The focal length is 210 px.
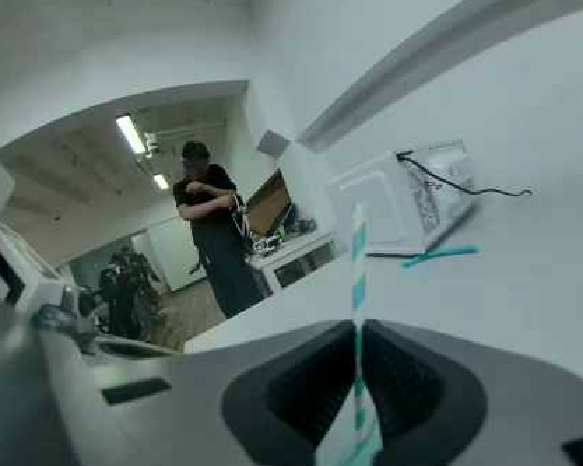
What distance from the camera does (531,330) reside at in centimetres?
11.9

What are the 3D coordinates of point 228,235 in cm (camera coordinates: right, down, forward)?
(-46.3, 2.3, 160.1)

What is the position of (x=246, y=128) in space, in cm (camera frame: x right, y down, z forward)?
(-62.7, -132.2, 260.5)

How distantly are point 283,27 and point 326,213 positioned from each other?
1.46m

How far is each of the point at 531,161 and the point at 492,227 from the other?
42.5 centimetres

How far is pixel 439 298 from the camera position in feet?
0.88

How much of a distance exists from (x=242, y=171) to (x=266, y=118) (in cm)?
192.1

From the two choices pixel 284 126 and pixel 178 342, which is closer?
pixel 284 126

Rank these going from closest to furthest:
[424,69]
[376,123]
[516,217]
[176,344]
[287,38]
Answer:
[516,217] → [424,69] → [376,123] → [287,38] → [176,344]

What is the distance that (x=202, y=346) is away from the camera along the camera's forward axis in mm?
486

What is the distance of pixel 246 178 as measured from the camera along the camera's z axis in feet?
10.69

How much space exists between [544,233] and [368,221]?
16.20 inches

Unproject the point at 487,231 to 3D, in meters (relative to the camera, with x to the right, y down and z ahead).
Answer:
(0.455, 0.006, 0.358)

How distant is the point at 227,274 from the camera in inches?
62.88

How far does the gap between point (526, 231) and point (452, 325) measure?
31.0 centimetres

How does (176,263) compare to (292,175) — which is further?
(176,263)

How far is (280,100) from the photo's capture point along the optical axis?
151.9 cm

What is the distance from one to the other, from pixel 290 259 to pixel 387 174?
944mm

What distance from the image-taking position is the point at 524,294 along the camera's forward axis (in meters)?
0.16

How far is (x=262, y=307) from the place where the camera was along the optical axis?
58.6 centimetres

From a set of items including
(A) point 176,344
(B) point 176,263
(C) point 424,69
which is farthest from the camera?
(B) point 176,263

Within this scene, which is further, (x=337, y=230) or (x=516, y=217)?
(x=337, y=230)

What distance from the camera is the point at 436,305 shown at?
257mm
